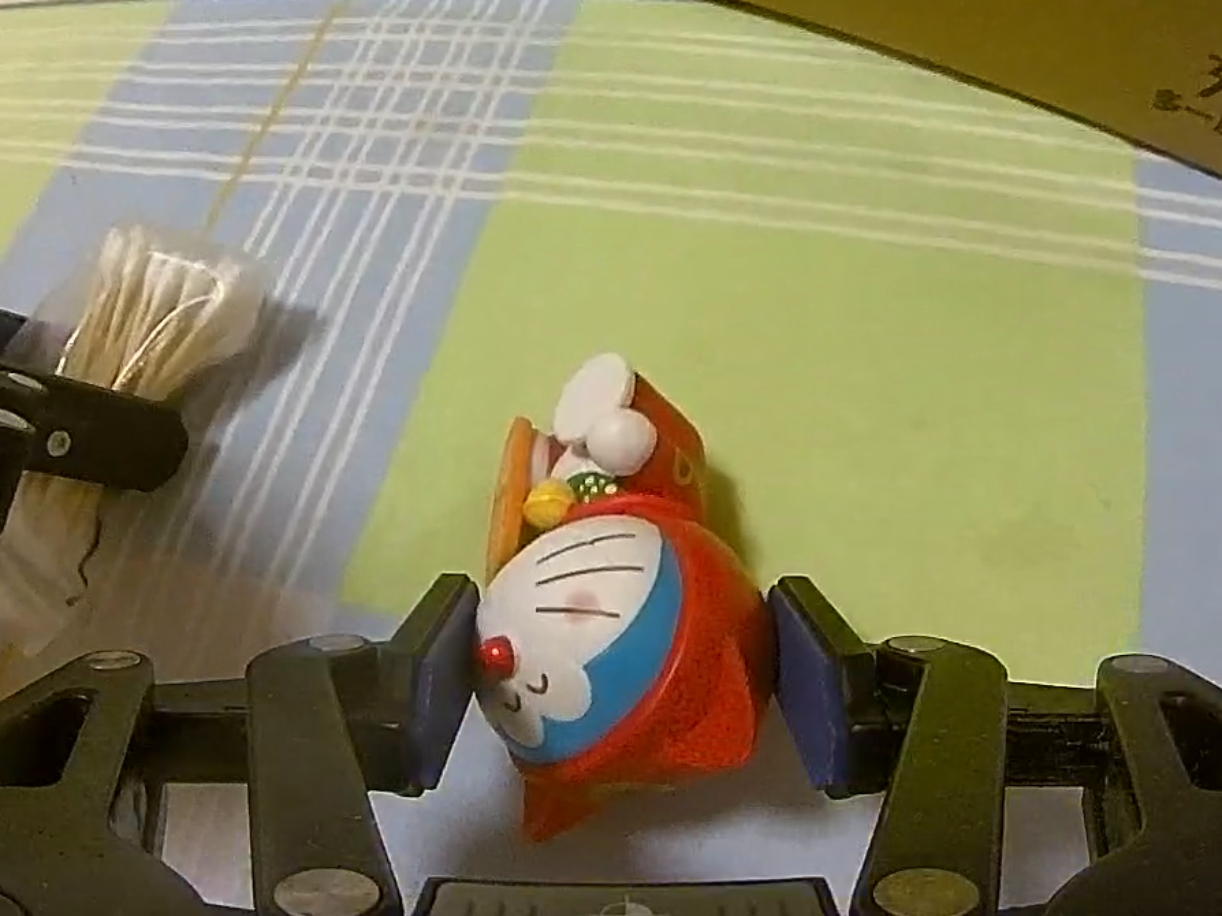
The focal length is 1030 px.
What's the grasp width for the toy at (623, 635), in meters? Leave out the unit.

0.033

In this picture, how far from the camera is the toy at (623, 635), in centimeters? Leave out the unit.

11.7

